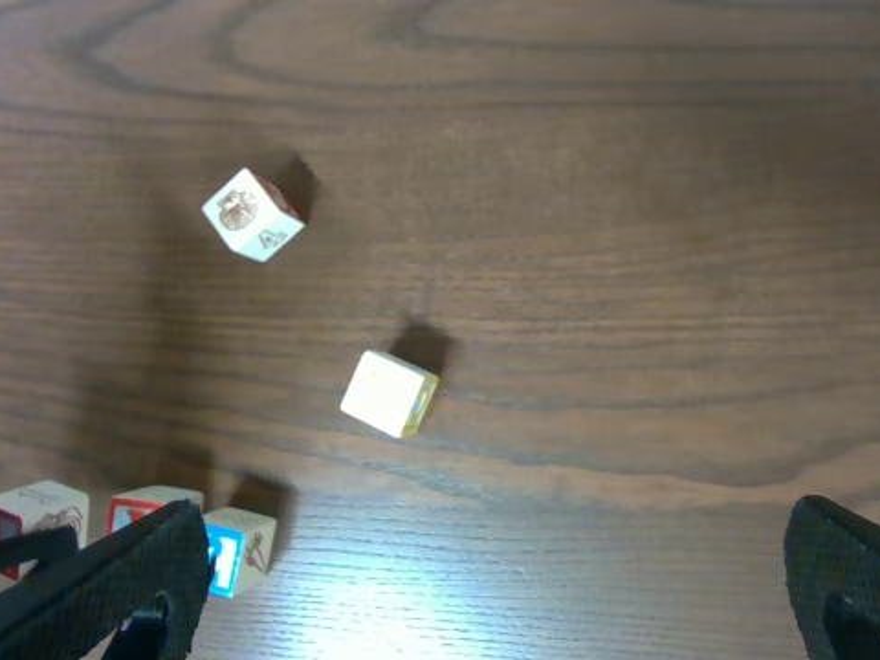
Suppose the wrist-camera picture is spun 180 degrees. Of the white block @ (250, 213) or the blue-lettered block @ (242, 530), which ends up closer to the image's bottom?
The white block
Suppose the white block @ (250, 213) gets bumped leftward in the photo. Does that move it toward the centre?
No
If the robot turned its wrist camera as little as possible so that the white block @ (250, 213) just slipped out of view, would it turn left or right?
Right
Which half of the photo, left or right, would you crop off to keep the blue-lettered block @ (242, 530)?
Right
